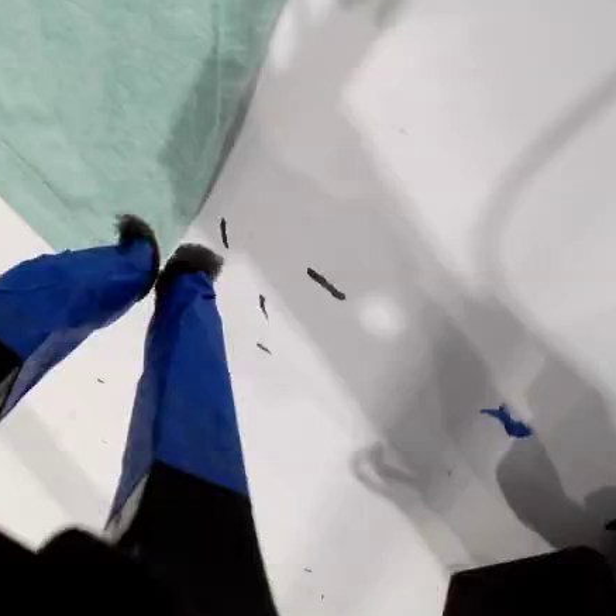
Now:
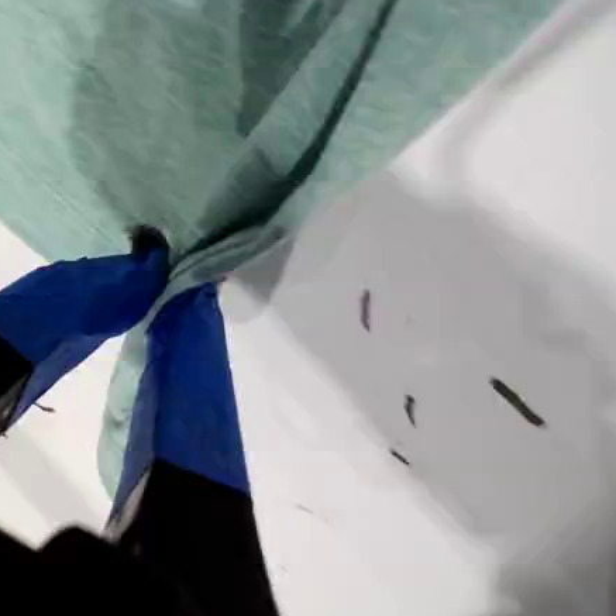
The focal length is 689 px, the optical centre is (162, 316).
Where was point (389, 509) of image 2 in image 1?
[272, 388]
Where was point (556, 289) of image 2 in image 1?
[339, 159]
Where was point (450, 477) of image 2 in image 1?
[308, 344]
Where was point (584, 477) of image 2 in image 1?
[398, 322]
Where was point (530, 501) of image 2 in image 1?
[368, 354]
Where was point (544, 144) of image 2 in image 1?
[305, 48]
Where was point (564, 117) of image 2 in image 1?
[312, 26]
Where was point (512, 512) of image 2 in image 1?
[358, 369]
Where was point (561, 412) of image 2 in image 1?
[368, 264]
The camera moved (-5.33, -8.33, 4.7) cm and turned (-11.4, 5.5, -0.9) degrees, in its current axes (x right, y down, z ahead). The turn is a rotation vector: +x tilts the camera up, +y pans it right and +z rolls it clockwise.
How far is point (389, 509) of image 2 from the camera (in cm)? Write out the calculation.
Same point in image 1: (272, 388)
Lens distortion: small
With the camera's turn undone = (272, 388) rotated by (11.4, -5.5, 0.9) degrees = (205, 252)
Shift in y = 252 − 509 = -257 px
Pixels from centre = 252 − 316 = -64 px
Depth = (focal length × move down − pixels from centre × move ahead) / shift = (689 × (-8.33) − (-64) × 4.7) / (-257) = (-5739.37 − (-300.8)) / (-257) = -5438.57 / (-257) = 21.2 cm
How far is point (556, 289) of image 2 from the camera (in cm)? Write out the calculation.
Same point in image 1: (339, 159)
Lens distortion: small
With the camera's turn undone = (339, 159) rotated by (11.4, -5.5, 0.9) degrees = (283, 13)
Shift in y = 13 − 289 = -276 px
Pixels from centre = 13 − 316 = -303 px
Depth = (focal length × move down − pixels from centre × move ahead) / shift = (689 × (-8.33) − (-303) × 4.7) / (-276) = (-5739.37 − (-1424.1)) / (-276) = -4315.27 / (-276) = 15.6 cm
